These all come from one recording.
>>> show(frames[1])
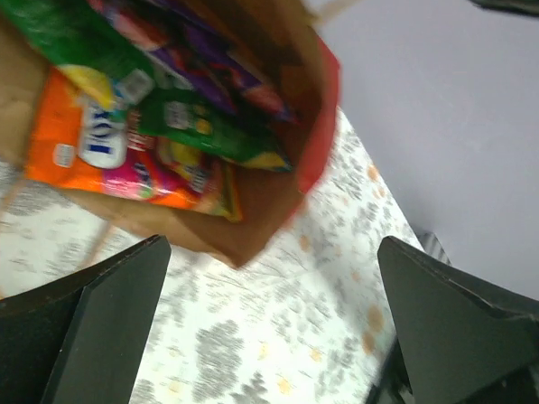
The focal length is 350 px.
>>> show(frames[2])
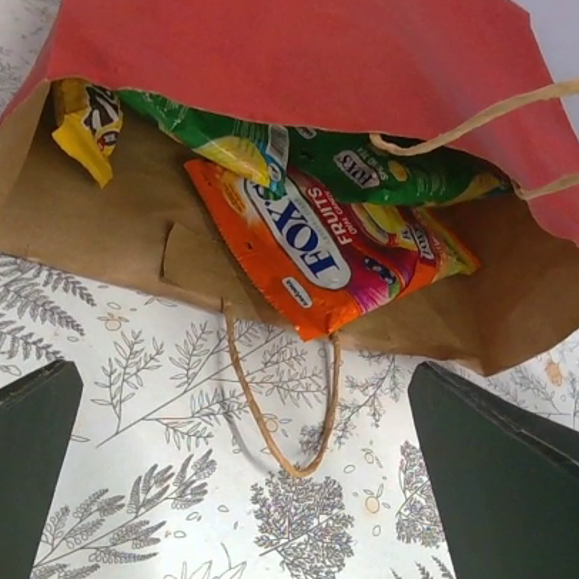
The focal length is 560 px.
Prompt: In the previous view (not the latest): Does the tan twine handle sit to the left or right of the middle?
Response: left

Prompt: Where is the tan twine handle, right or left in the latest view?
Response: right

